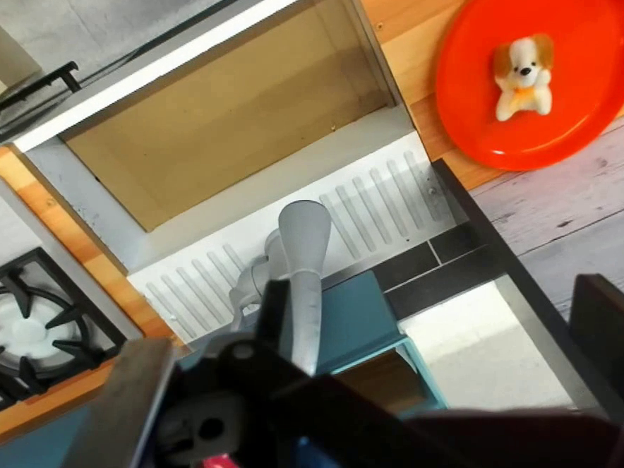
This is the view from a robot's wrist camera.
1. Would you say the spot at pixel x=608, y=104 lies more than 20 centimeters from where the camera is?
Yes.
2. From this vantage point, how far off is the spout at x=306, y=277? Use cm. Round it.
Roughly 31 centimeters.
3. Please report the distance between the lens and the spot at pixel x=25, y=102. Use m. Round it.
Roughly 0.81 meters.
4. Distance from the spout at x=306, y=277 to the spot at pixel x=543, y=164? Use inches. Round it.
Roughly 11 inches.
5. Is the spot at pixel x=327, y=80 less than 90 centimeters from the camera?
Yes.
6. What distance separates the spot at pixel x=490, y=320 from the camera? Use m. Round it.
Roughly 0.44 meters.
